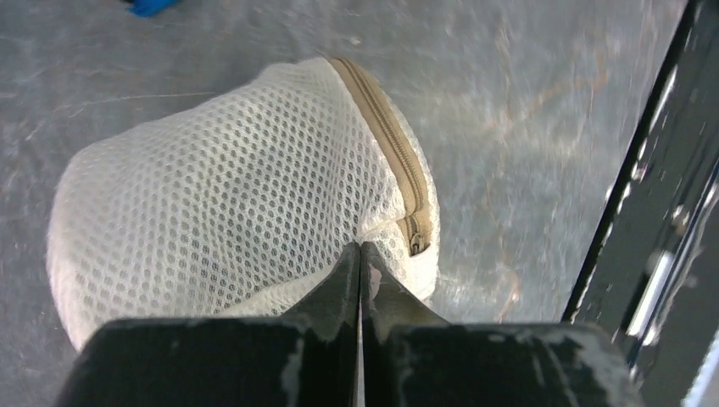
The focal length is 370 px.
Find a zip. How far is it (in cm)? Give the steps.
Location: (360, 82)
Edges: (354, 63), (429, 243)
Size in the image = √((429 - 354)² + (243 - 63)²) = 195 px
True size ≈ 9.3 cm
Distance = focal length × true size / size in the image = 370 × 9.3 / 195 = 17.6 cm
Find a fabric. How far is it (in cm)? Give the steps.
Location: (215, 203)
Edges: (50, 224), (428, 170)
Size in the image = √((428 - 50)² + (224 - 170)²) = 382 px
True size ≈ 16.7 cm
Distance = focal length × true size / size in the image = 370 × 16.7 / 382 = 16.2 cm
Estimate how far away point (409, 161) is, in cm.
15.5
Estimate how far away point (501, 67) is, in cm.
27.2
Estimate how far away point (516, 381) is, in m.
0.030
